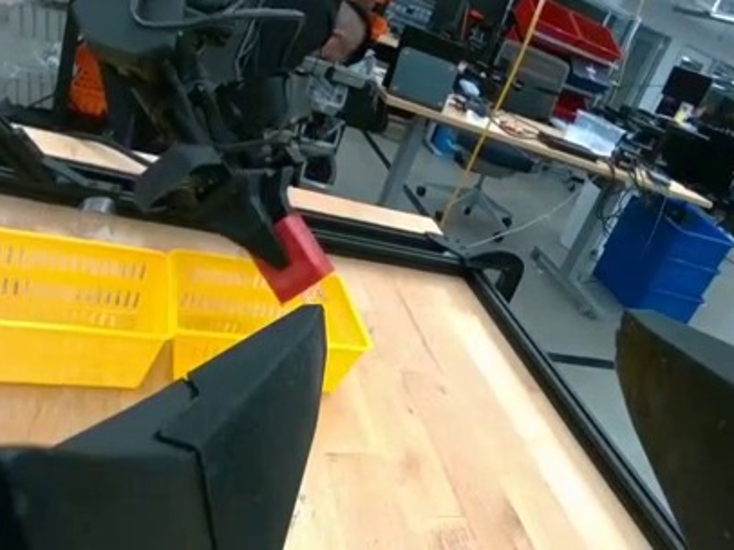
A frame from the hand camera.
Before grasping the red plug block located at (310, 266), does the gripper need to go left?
Yes
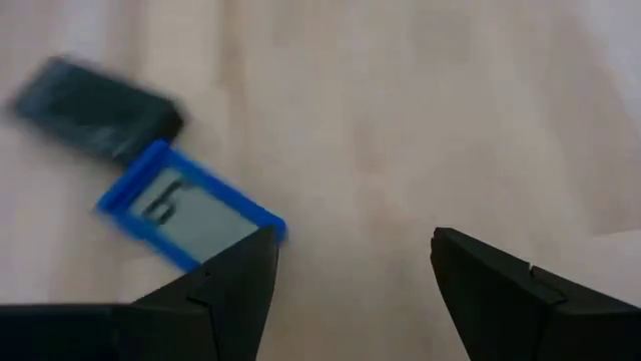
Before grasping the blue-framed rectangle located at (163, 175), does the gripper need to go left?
Yes
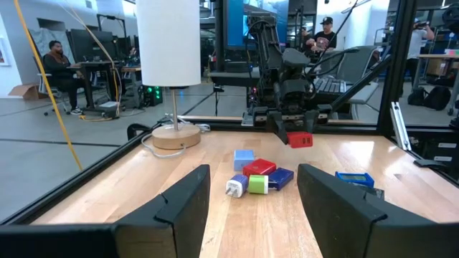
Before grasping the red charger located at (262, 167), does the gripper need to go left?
No
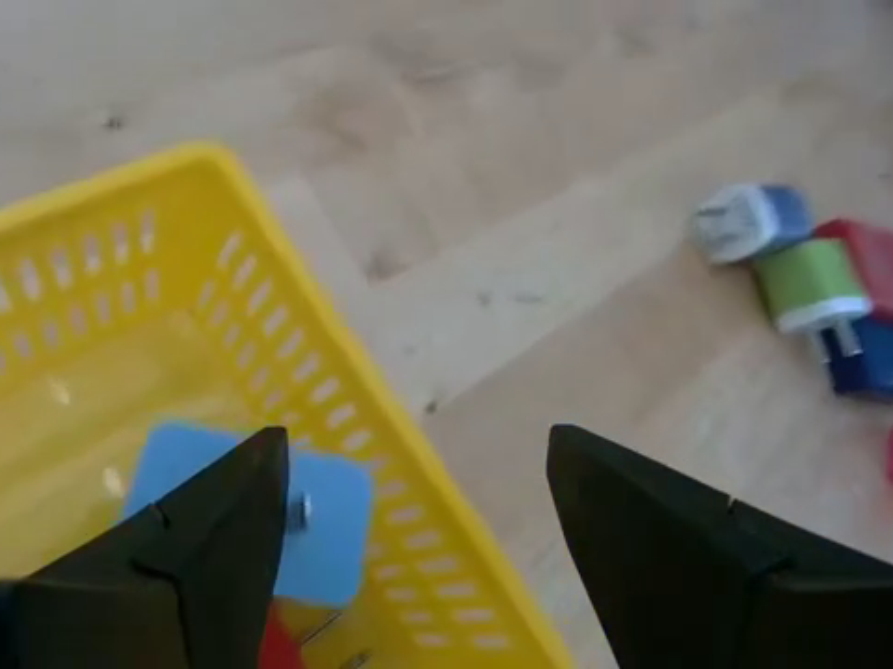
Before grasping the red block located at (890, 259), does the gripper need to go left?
No
